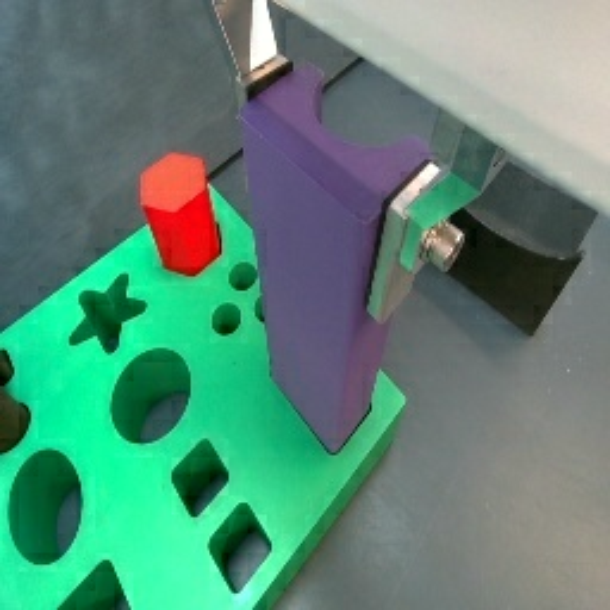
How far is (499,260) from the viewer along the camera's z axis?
12.02 inches

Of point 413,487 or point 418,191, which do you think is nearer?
point 418,191

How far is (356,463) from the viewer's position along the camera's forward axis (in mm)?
223

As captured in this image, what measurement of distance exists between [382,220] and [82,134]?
1.141 feet

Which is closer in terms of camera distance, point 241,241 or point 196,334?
point 196,334

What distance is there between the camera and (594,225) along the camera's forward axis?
37.2 centimetres

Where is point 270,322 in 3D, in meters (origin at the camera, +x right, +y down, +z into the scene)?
(-0.015, 0.006, 0.202)

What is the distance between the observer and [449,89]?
0.07 meters

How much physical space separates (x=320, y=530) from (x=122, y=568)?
0.371 feet

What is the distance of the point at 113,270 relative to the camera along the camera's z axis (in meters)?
0.30

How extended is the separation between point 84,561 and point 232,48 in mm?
210

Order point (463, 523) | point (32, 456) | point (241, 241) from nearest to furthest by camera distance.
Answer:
1. point (32, 456)
2. point (463, 523)
3. point (241, 241)

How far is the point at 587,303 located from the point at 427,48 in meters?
0.35

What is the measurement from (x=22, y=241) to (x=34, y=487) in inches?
6.95

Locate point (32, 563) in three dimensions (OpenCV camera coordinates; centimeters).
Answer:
(-14.6, 10.6, 20.4)

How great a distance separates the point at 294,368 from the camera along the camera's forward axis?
0.21 m

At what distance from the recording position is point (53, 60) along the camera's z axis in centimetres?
33.7

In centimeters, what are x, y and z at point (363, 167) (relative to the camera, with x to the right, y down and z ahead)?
(2.0, -3.2, 11.5)

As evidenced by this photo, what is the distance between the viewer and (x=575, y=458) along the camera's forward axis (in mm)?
268

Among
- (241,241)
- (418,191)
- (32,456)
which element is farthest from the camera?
(241,241)

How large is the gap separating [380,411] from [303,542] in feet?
0.25

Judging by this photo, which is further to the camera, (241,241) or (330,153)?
(241,241)

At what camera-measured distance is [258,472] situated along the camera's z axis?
0.22 m
